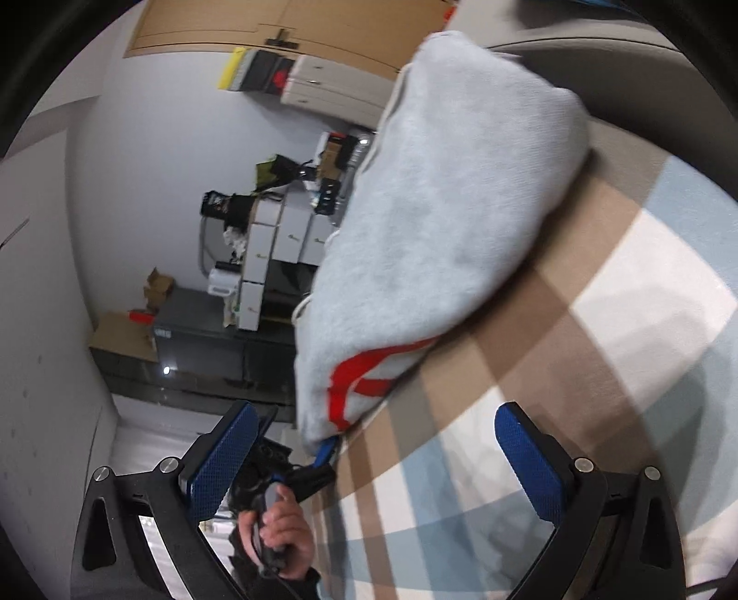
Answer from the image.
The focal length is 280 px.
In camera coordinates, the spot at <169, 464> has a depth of 0.07 m.
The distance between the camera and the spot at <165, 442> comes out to 2.66 m.
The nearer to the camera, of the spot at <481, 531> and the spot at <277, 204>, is the spot at <481, 531>.
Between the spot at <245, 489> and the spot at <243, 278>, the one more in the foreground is the spot at <245, 489>.
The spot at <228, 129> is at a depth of 1.44 m.
